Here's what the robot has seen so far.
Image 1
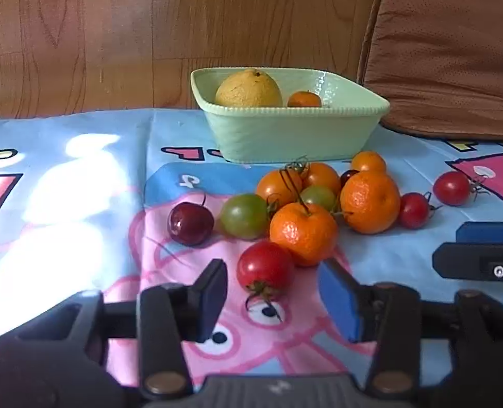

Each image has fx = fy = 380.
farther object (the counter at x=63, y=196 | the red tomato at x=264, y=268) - The counter
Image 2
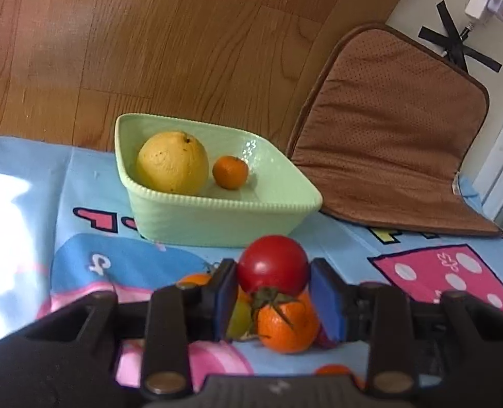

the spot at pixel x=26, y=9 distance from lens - 12.7 in
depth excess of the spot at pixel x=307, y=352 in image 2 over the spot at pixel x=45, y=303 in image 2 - 1.5 in
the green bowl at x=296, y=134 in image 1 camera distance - 12.2 in
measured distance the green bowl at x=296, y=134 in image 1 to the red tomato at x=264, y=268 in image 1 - 6.1 in
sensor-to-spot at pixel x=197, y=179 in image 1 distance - 11.6 in
